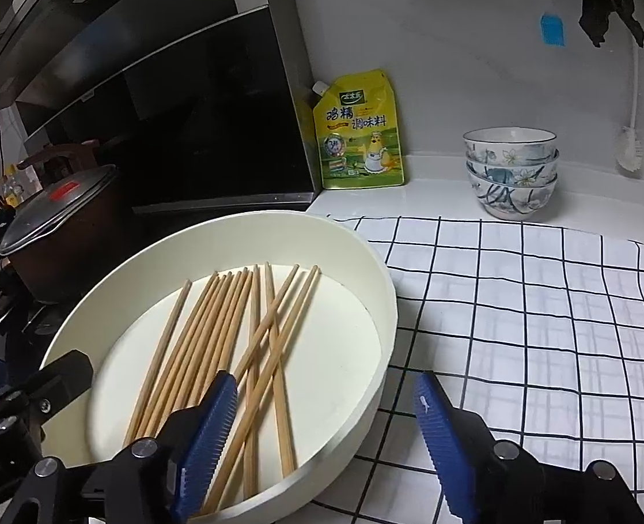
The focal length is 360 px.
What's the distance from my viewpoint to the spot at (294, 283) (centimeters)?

32.8 cm

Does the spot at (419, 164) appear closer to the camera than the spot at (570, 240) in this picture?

No

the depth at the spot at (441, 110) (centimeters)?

45.5 cm

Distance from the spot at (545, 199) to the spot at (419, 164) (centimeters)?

20.6 cm

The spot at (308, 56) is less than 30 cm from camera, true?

No

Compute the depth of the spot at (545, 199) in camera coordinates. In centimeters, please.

35.1 cm

